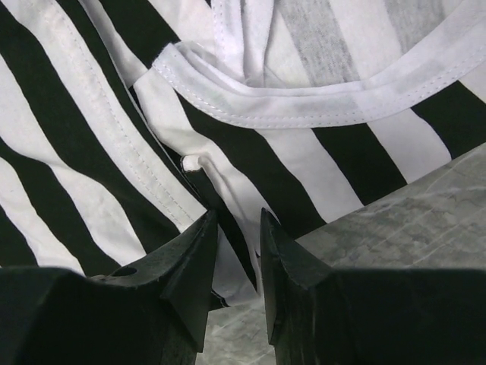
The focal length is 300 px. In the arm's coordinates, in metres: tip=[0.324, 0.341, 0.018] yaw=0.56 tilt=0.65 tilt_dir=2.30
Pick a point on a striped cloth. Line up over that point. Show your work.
Striped cloth: pixel (99, 125)
Where the gripper would land: (238, 218)
Gap right in the picture ≈ -0.061 m
Gap up in the picture ≈ 0.046 m
Picture right, in the arm's axes = (cos(yaw), sin(yaw)) = (cos(0.56), sin(0.56)) = (0.847, 0.531)
Picture up, in the arm's axes = (-sin(yaw), cos(yaw)) = (-0.531, 0.847)
Move = gap right × picture right + gap up × picture up = -0.061 × (0.847, 0.531) + 0.046 × (-0.531, 0.847) = (-0.076, 0.007) m
Target = tip + move = (0.324, 0.341) + (-0.076, 0.007) = (0.248, 0.348) m
Length of the move = √((-0.076)² + 0.007²) = 0.076 m
Lined up already (within 0.02 m)? 0.076 ≥ 0.02, so no
